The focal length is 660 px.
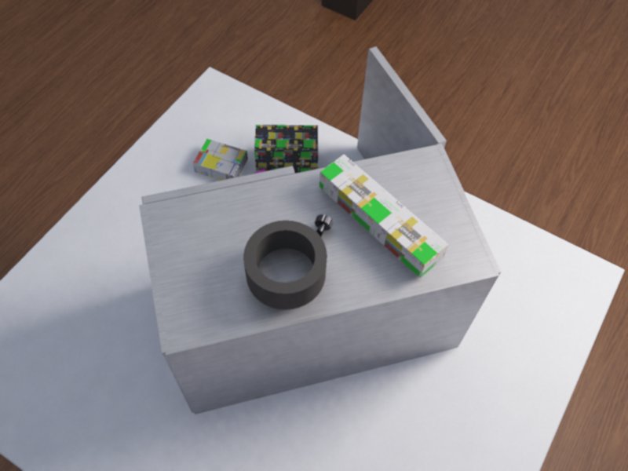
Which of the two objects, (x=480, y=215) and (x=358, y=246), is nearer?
(x=358, y=246)

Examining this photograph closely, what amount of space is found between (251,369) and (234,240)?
188mm

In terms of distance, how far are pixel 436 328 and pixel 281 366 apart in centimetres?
24.0

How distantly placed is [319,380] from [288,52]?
1846 millimetres

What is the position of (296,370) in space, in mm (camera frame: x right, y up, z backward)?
(-27, -204, -988)

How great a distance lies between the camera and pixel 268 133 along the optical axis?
1.240 meters

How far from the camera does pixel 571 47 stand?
8.767 ft

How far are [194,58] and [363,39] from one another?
687mm

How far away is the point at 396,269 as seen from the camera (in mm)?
878

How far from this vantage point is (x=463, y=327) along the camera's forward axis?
1023 mm

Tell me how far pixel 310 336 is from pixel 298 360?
8.4 cm

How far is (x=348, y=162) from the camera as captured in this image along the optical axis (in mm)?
922

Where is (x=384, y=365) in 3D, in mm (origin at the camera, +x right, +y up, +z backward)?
(116, -214, -1080)

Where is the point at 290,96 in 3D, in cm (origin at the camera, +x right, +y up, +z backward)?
(-9.1, 53.2, -250.6)

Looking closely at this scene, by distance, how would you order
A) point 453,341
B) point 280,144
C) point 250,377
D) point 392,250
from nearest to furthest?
point 392,250 → point 250,377 → point 453,341 → point 280,144

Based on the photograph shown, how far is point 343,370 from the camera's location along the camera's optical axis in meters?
1.048

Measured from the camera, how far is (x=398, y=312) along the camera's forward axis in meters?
0.896

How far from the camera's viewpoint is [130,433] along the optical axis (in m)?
1.020

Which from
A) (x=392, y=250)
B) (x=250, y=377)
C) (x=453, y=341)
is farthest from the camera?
(x=453, y=341)

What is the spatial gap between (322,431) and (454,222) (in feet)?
1.277

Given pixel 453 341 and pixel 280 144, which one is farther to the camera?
pixel 280 144

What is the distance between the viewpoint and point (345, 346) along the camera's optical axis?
3.133 feet

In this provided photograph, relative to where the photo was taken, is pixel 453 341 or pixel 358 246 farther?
pixel 453 341
